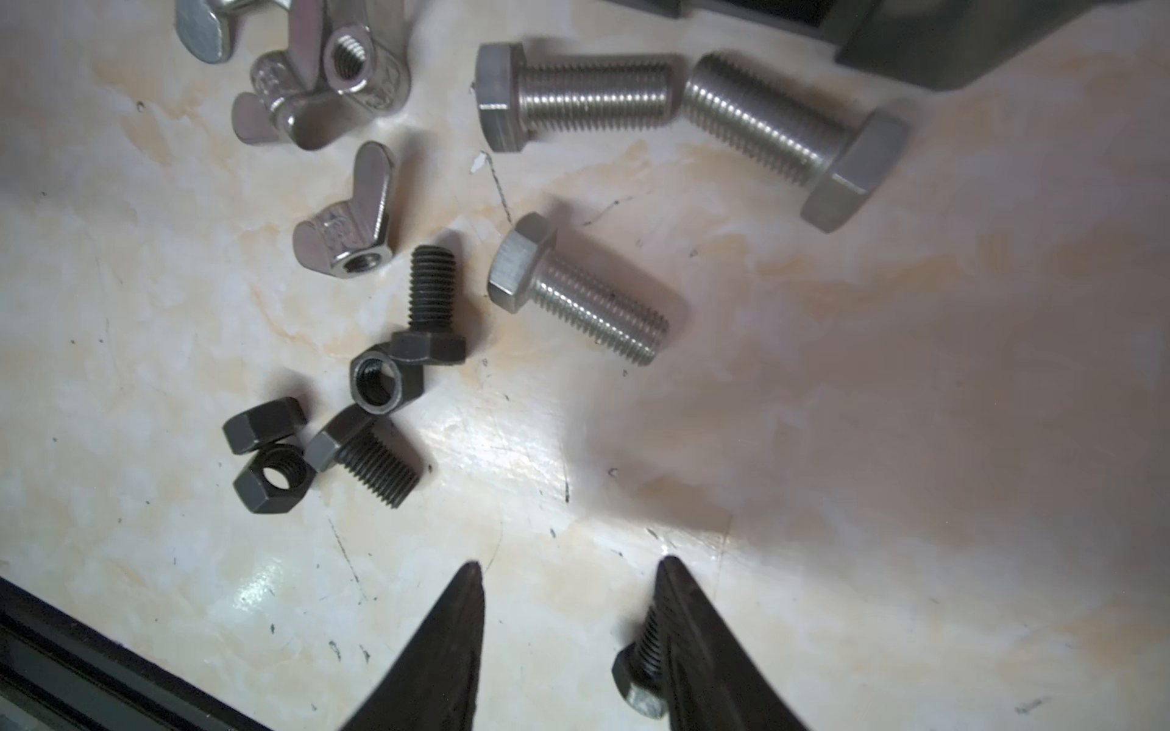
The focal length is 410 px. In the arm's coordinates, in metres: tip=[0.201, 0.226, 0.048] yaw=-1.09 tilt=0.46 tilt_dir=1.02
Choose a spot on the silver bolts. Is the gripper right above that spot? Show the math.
Silver bolts: pixel (596, 94)
Spot straight below the gripper: (606, 512)
Gap right in the picture: about -0.001 m
Gap up in the picture: about 0.113 m
Picture right, in the arm's axes = (cos(yaw), sin(yaw)) = (cos(-1.09), sin(-1.09)) = (0.462, -0.887)
Picture up, in the arm's axes = (-sin(yaw), cos(yaw)) = (0.887, 0.462)
Move = gap right * picture right + gap up * picture up = -0.001 * (0.462, -0.887) + 0.113 * (0.887, 0.462) = (0.100, 0.053) m
Goal = tip + move = (0.201, 0.226) + (0.100, 0.053) = (0.301, 0.279) m
Distance to move = sqrt(0.100^2 + 0.053^2) = 0.113 m
Lined up (within 0.02 m)? 0.113 >= 0.02, so no
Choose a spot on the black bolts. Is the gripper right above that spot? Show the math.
Black bolts: pixel (434, 298)
Spot straight below the gripper: (606, 512)
Gap right in the picture: about -0.051 m
Gap up in the picture: about 0.065 m
Picture right, in the arm's axes = (cos(yaw), sin(yaw)) = (cos(-1.09), sin(-1.09)) = (0.462, -0.887)
Picture up, in the arm's axes = (-sin(yaw), cos(yaw)) = (0.887, 0.462)
Move = gap right * picture right + gap up * picture up = -0.051 * (0.462, -0.887) + 0.065 * (0.887, 0.462) = (0.034, 0.075) m
Goal = tip + move = (0.201, 0.226) + (0.034, 0.075) = (0.235, 0.301) m
Distance to move = sqrt(0.034^2 + 0.075^2) = 0.082 m
Lined up (within 0.02 m)? 0.082 >= 0.02, so no
